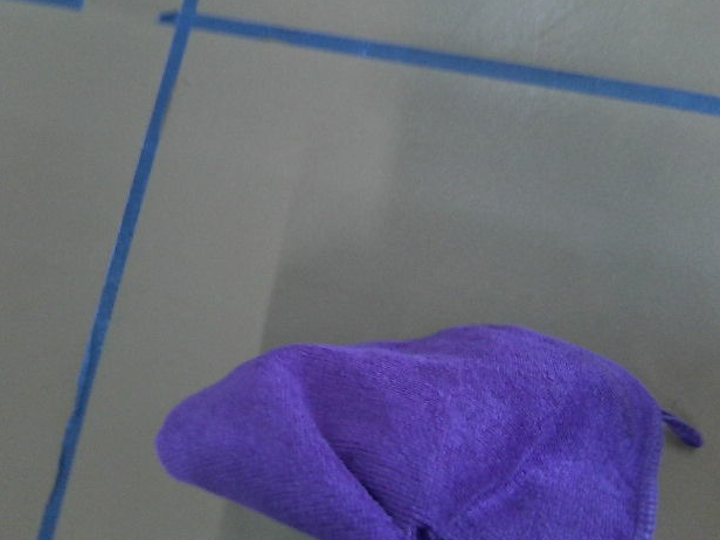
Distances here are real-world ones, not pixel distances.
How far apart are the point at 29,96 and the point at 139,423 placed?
0.714 ft

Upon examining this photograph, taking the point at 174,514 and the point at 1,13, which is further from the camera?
the point at 1,13

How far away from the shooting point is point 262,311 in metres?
0.306

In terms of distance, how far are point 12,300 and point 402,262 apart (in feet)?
0.792

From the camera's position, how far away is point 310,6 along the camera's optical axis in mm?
316

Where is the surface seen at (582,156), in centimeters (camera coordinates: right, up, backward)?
(11.8, 6.0, -28.6)

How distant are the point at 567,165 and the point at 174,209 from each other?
0.223 meters

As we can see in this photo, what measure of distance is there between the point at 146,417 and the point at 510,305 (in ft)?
0.703

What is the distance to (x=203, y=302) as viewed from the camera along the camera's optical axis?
0.312 metres

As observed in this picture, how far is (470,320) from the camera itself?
0.947 ft

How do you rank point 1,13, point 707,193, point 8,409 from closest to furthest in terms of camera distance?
point 707,193 < point 8,409 < point 1,13

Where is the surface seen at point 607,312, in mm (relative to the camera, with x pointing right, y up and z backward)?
(127, -22, -279)

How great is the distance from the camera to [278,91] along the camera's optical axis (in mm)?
315

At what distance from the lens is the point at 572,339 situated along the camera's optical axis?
11.03 inches

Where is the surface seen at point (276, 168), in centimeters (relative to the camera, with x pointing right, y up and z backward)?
(-4.8, 5.8, -31.2)

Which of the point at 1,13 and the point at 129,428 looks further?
the point at 1,13

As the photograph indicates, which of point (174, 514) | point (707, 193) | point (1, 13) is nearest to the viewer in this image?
point (707, 193)

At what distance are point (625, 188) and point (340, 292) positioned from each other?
0.526ft

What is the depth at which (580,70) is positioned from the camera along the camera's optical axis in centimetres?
29.0

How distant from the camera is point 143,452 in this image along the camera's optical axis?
31.1cm

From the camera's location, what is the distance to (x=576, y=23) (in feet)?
0.957

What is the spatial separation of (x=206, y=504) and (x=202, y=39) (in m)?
0.272
